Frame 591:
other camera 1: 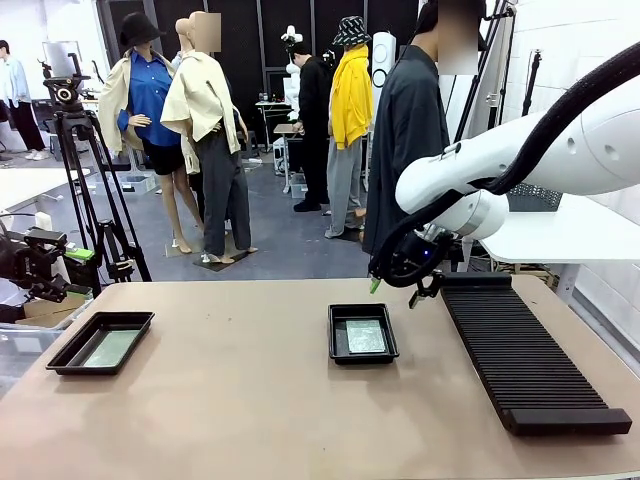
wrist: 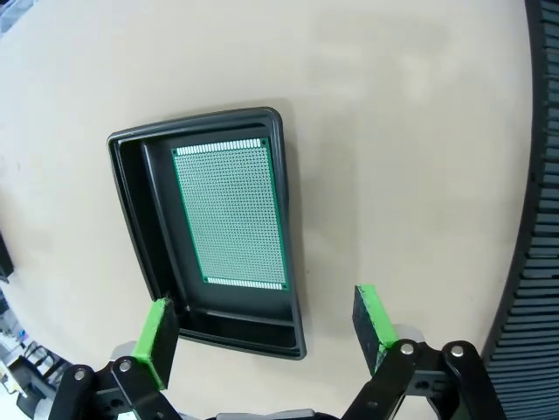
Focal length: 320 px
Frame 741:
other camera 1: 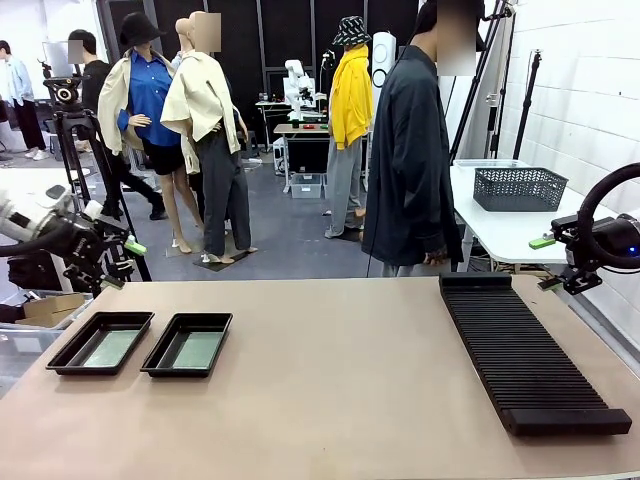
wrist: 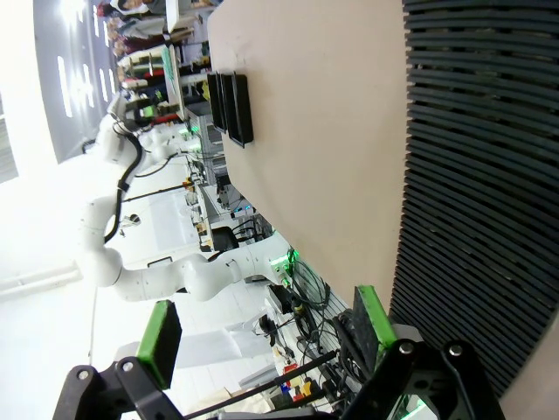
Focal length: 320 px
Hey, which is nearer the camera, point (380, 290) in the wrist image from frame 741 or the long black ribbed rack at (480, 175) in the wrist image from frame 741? the long black ribbed rack at (480, 175) in the wrist image from frame 741
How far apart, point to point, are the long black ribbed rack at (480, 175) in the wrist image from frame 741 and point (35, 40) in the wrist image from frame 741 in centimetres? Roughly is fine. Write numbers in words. four hundred fifty centimetres
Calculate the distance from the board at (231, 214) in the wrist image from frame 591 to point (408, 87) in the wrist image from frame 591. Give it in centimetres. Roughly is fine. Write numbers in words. fifteen centimetres
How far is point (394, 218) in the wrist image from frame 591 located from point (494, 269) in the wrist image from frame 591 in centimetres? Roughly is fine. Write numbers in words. nine centimetres
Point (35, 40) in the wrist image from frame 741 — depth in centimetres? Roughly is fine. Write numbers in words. two hundred fifty-nine centimetres
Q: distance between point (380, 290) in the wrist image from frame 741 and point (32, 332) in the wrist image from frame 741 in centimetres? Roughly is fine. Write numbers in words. four hundred forty-eight centimetres
